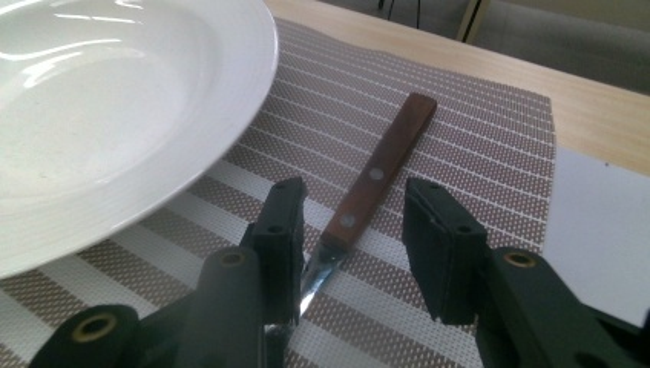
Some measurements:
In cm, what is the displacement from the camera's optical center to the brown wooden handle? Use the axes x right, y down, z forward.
(1.7, 0.6, 14.0)
